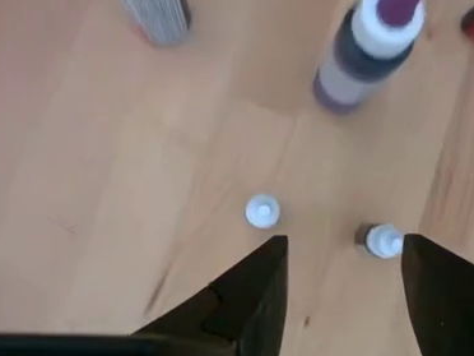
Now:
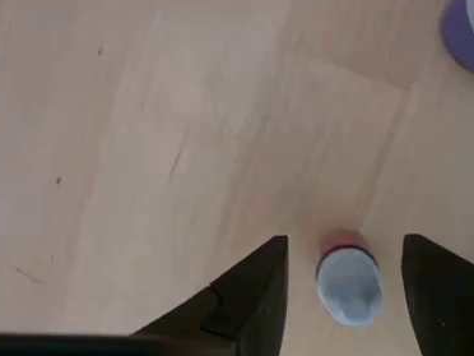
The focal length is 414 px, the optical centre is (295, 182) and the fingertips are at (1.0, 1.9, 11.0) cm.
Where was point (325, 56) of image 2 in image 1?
[252, 101]
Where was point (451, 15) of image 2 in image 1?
[316, 82]
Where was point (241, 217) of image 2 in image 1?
[201, 189]
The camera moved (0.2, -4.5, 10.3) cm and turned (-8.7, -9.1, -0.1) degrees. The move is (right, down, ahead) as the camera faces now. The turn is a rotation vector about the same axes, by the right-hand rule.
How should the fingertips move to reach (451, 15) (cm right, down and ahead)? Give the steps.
Match in image 1: (316, 82)
Lens distortion: small
Corrected for the turn = (316, 82) rotated by (8.7, 9.1, 0.1) degrees = (386, 9)
Disparity in x = 386 − 451 = -65 px
Pixels from centre = 386 − 295 = 91 px
Depth = (focal length × move right − pixels from centre × move ahead) / disparity = (414 × 0.2 − 91 × 10.3) / (-65) = (82.8 − 937.3) / (-65) = -854.5 / (-65) = 13.1 cm
Right of the camera = (x − centre x) × depth / focal length = (451 − 295) × 13.1 / 414 = 4.9 cm
Down from the camera = (y − centre y) × depth / focal length = (15 − 182) × 13.1 / 414 = -5.3 cm
From the fingertips = (right, down, depth) − fingertips = (4.9, -5.3, 13.1) − (1.0, 1.9, 11.0) = (3.9, -7.2, 2.1) cm
Would the fingertips close on that exact spot? no
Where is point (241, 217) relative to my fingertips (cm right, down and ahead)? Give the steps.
Match in image 1: (201, 189)
Lens distortion: small
Corrected for the turn = (201, 189) rotated by (8.7, 9.1, 0.1) degrees = (268, 126)
Disparity in y = 126 − 217 = -91 px
Pixels from centre = 126 − 182 = -56 px
Depth = (focal length × move down − pixels from centre × move ahead) / disparity = (414 × (-4.5) − (-56) × 10.3) / (-91) = (-1863 − (-576.8)) / (-91) = -1286.2 / (-91) = 14.1 cm
Right of the camera = (x − centre x) × depth / focal length = (241 − 295) × 14.1 / 414 = -1.8 cm
Down from the camera = (y − centre y) × depth / focal length = (217 − 182) × 14.1 / 414 = 1.2 cm
From the fingertips = (right, down, depth) − fingertips = (-1.8, 1.2, 14.1) − (1.0, 1.9, 11.0) = (-2.8, -0.7, 3.1) cm
Would the fingertips close on that exact spot? no
